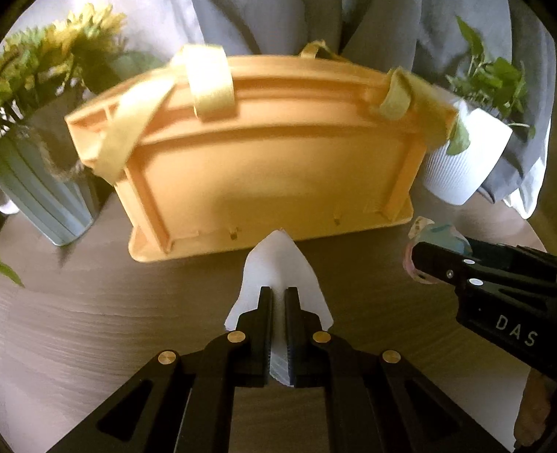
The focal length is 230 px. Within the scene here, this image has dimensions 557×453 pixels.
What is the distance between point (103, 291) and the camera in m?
0.153

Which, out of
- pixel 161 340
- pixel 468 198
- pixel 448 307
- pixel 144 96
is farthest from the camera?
pixel 468 198

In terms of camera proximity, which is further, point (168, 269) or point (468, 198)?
point (468, 198)

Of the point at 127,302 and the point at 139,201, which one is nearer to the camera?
the point at 139,201

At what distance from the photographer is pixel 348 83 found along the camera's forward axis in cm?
10.6

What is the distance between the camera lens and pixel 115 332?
13.0 centimetres

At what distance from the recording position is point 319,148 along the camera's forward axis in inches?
5.67

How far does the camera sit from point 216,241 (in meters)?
0.180

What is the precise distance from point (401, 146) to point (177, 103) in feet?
0.527

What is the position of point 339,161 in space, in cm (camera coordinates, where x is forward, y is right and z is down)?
(15.6, 4.5, -4.8)

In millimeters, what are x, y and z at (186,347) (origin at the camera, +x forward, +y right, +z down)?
(132, -64, 84)

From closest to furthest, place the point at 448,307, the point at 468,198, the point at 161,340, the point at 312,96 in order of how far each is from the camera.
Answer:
the point at 312,96
the point at 161,340
the point at 448,307
the point at 468,198

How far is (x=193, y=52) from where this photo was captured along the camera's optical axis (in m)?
0.080

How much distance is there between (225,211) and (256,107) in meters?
0.085

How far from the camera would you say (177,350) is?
129 mm

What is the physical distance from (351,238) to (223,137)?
14.7cm

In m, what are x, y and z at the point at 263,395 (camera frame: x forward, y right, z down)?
(0.113, -0.010, 0.106)

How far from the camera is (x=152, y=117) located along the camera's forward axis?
90 millimetres

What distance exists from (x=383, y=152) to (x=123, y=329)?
247 millimetres

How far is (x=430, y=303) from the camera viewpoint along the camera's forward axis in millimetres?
159

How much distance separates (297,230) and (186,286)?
103 mm

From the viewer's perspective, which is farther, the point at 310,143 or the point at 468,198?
the point at 468,198

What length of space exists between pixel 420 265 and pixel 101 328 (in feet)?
0.802
